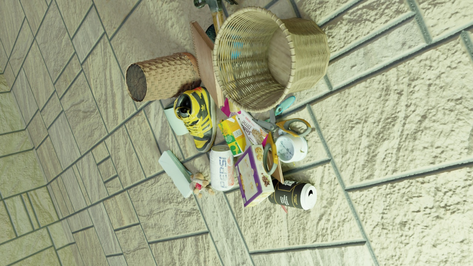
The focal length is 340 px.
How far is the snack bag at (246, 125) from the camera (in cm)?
104.0
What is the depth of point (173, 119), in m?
1.17
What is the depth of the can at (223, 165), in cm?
111.0
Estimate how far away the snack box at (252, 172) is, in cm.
99.5
